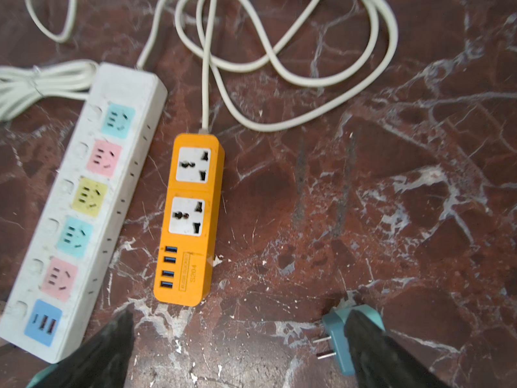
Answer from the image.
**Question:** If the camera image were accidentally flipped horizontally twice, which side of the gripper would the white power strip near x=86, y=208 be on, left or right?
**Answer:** left

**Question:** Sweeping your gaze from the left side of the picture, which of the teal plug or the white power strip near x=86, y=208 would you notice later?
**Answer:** the teal plug

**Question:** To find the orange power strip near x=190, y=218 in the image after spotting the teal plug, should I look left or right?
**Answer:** left

